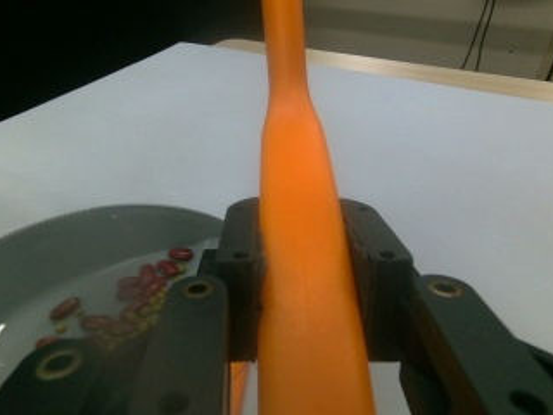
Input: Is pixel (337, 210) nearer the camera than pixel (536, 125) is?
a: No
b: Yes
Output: b
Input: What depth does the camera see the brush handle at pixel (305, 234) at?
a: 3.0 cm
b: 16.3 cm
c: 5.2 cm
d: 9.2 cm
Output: d
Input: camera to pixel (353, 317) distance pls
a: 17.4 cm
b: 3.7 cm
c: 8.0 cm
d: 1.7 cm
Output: c
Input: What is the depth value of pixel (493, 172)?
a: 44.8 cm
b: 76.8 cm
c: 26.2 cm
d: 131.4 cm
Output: c
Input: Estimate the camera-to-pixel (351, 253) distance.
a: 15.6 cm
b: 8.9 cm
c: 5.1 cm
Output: b
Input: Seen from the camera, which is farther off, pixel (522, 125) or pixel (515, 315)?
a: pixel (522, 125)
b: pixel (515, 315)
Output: a
